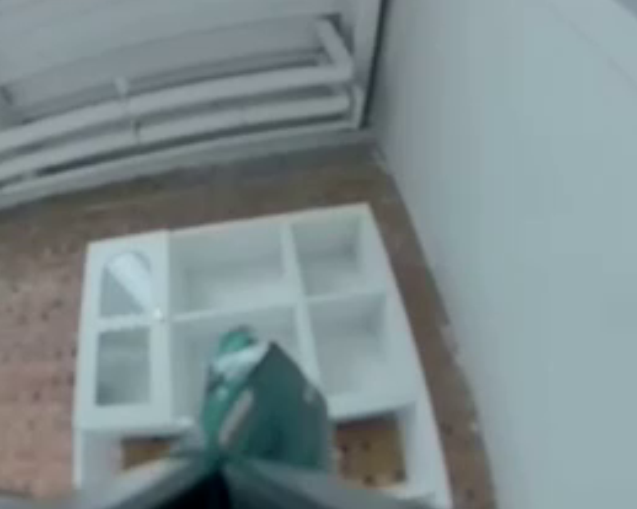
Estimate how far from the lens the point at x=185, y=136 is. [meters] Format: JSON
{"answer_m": 1.618}
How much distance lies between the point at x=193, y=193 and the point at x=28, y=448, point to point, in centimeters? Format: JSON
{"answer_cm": 131.4}
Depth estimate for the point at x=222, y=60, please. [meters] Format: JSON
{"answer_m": 1.678}
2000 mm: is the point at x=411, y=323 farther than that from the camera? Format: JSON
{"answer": false}
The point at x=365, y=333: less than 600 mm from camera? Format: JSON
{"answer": false}
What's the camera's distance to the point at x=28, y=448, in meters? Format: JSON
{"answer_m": 0.989}
